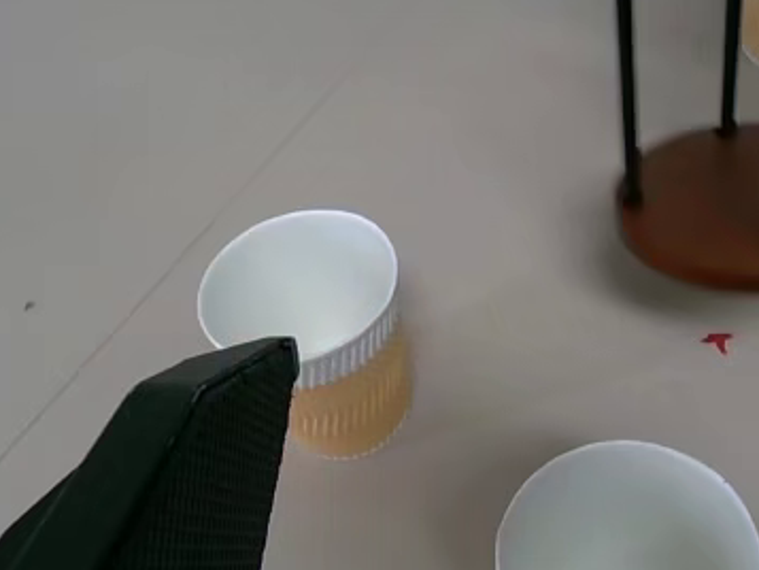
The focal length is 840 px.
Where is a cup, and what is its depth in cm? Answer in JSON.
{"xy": [309, 277], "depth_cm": 32.3}
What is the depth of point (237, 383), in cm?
8.3
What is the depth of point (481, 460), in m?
0.337
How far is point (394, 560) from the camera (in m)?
0.316
